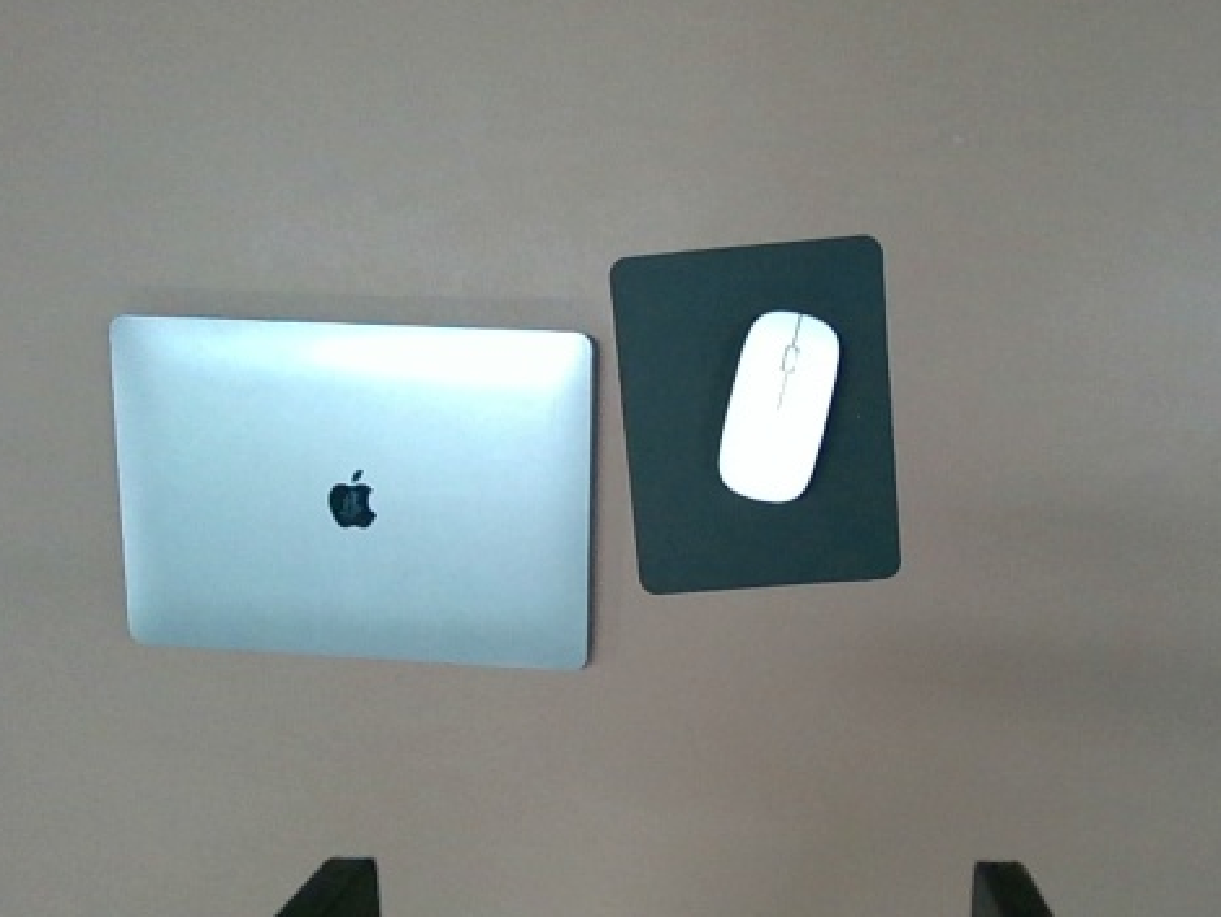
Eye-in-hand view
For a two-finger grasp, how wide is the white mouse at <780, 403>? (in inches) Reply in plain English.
From the image, the width of the white mouse at <780, 403> is estimated at 2.4 in.
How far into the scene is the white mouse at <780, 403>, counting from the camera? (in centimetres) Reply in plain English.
Along the camera's viewing axis, the white mouse at <780, 403> is 59.4 cm out.
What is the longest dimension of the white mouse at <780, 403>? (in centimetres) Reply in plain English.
In real life, the white mouse at <780, 403> is about 11.3 cm long.
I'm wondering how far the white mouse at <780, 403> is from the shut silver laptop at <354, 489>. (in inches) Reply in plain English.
The estimated distance from the white mouse at <780, 403> to the shut silver laptop at <354, 489> is 10.7 in.
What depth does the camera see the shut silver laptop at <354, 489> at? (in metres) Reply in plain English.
In this image, the depth of the shut silver laptop at <354, 489> is roughly 0.630 m.
